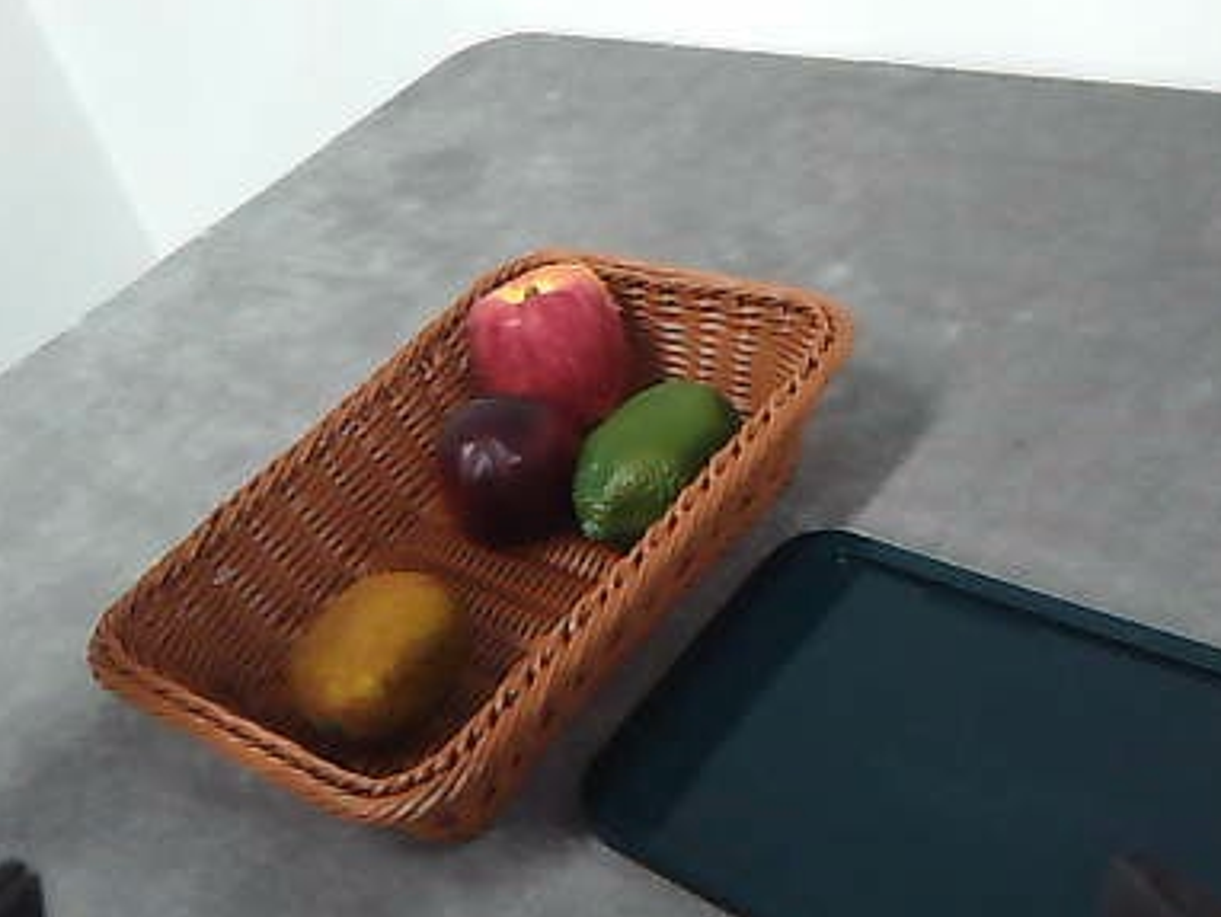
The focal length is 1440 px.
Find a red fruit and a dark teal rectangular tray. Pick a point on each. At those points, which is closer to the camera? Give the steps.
Red fruit: at (506, 448), depth ≈ 57.1 cm
Dark teal rectangular tray: at (899, 762), depth ≈ 48.6 cm
Compare the depths: 48.6 < 57.1
Answer: dark teal rectangular tray
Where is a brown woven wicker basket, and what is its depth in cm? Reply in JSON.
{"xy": [343, 506], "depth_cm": 62.0}
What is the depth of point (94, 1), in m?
1.391
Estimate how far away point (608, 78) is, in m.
0.945
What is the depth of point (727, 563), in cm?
58.3
